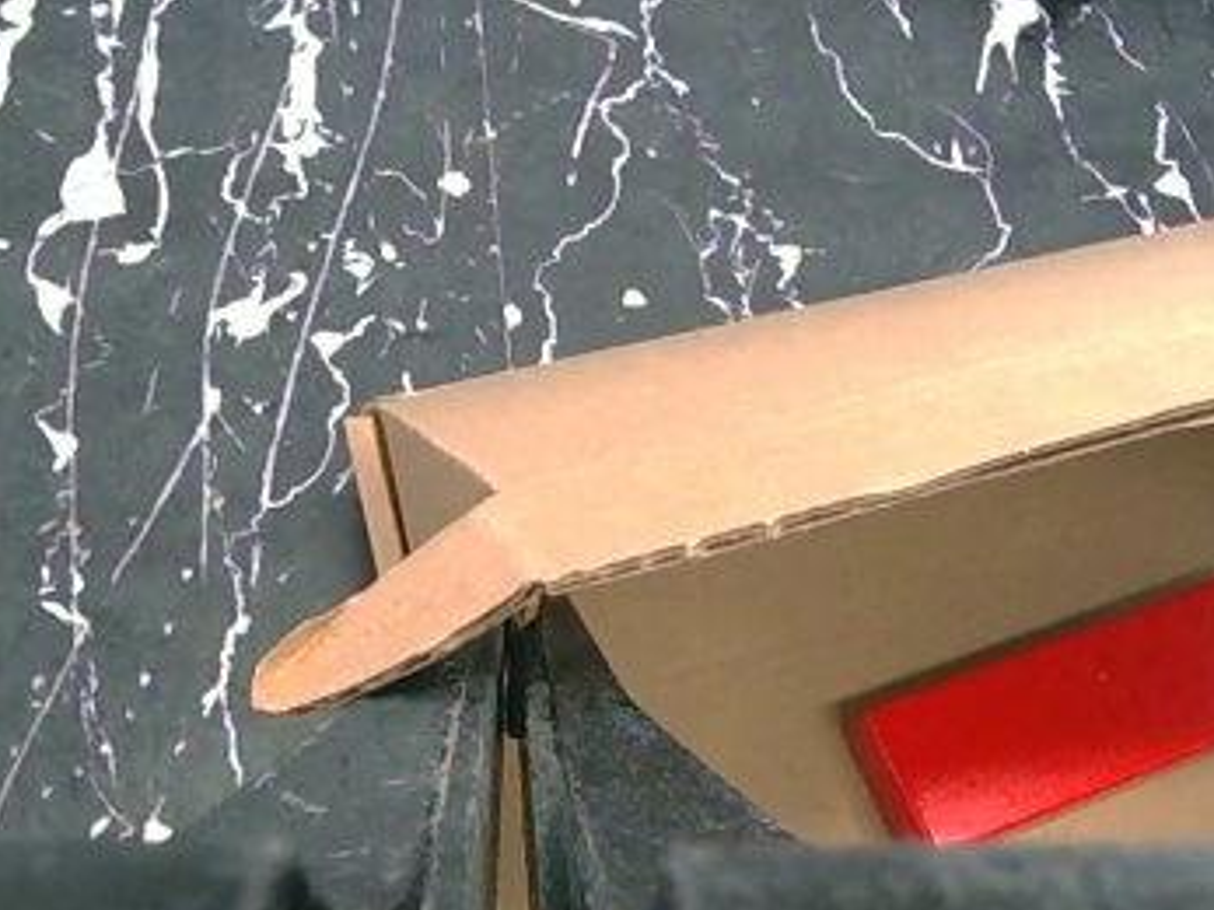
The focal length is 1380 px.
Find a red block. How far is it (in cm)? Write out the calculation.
Location: (1110, 701)
Opposite edges: (1061, 633), (1120, 787)
Apparent size = sqrt((1120 - 1061)**2 + (787 - 633)**2) = 165 px
Physical size ~ 2.9 cm
Distance = focal length * physical size / apparent size = 1380 * 2.9 / 165 = 24.3 cm
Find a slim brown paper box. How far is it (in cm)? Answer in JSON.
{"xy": [802, 509], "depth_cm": 10.7}
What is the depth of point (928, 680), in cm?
25.8
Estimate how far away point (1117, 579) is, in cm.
26.9
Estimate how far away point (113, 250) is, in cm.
29.6
